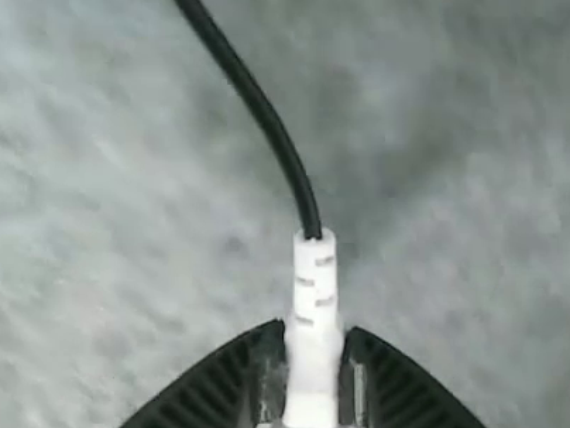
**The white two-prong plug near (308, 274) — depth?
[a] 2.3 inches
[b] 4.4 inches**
b

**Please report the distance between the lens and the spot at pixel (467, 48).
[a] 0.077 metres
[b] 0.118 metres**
b

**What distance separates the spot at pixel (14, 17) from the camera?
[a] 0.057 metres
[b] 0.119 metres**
b

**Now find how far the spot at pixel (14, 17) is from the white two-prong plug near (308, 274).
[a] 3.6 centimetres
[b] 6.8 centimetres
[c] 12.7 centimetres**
b

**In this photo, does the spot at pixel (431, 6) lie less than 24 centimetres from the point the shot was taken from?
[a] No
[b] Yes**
b

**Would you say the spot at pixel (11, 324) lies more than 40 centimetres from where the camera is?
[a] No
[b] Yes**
a

